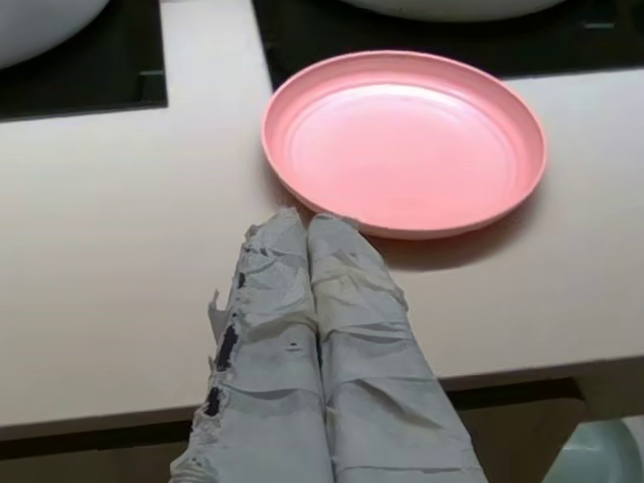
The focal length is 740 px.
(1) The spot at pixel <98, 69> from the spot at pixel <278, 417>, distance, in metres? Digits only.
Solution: 0.568
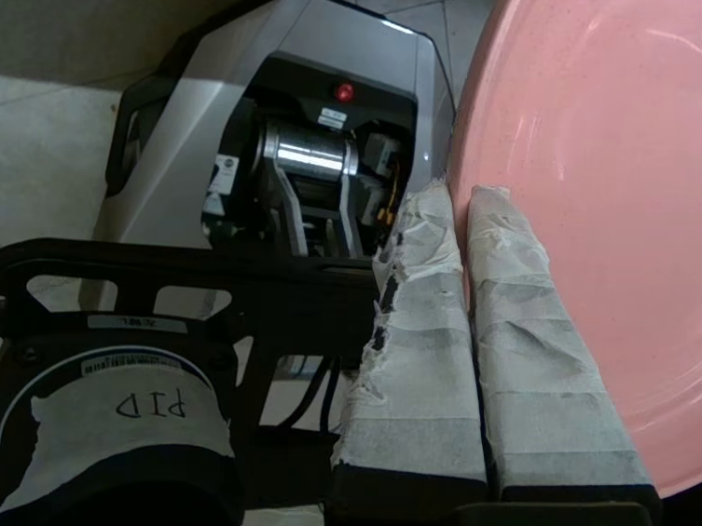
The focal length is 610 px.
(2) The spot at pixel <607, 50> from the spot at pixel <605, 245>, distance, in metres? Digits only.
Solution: 0.056
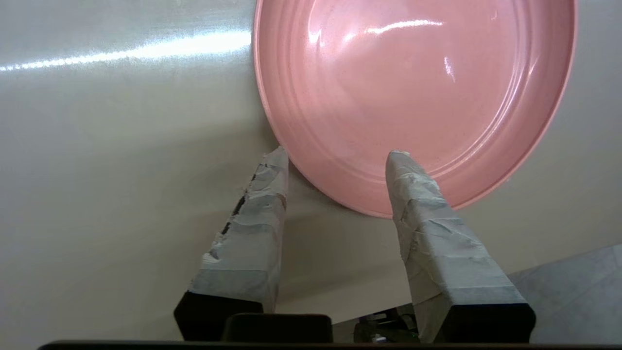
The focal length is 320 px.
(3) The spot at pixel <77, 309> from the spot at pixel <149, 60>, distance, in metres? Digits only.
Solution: 0.162
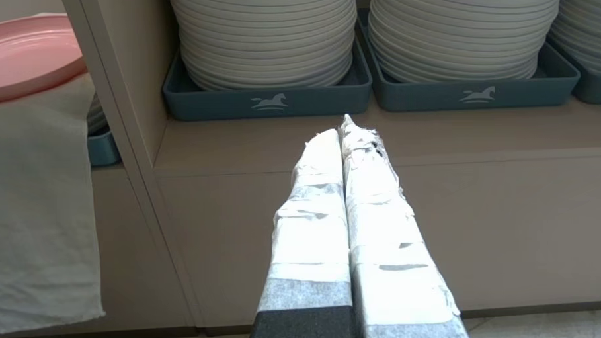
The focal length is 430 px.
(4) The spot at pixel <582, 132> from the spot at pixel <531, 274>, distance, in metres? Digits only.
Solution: 0.259
